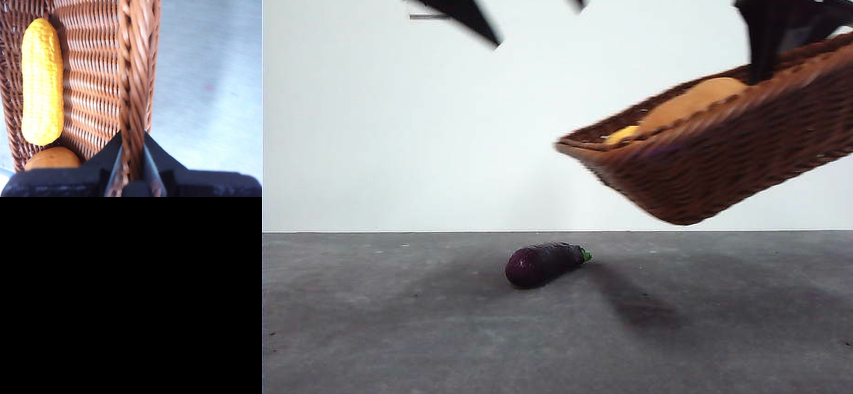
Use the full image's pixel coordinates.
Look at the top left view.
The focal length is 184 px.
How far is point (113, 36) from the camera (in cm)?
17.4
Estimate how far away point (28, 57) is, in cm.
19.7
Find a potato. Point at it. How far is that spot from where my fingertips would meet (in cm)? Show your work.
Where the fingertips would meet: at (134, 133), depth ≈ 13.4 cm
Potato: at (53, 157), depth ≈ 21.0 cm
Forward = object depth - fingertip depth = 21.0 - 13.4 = 7.6 cm
Right of the fingertips ≈ -9.1 cm
Down from the fingertips ≈ 4.2 cm
Distance = √(forward² + right² + down²) = √(7.6² + (-9.1)² + 4.2²) = 12.6 cm
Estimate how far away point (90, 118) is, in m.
0.20
